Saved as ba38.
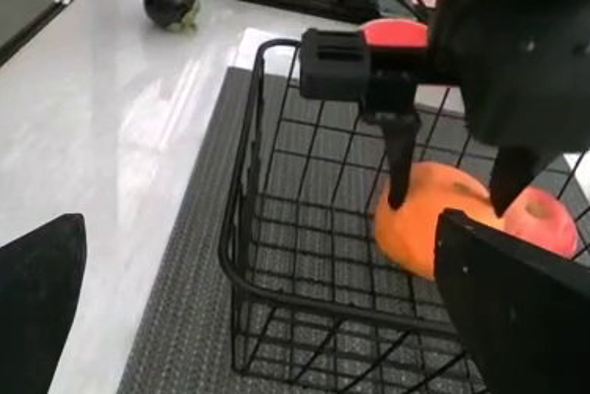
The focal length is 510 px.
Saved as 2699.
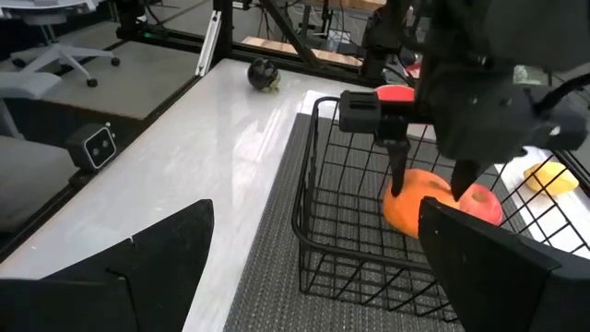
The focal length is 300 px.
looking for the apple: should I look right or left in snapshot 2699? right
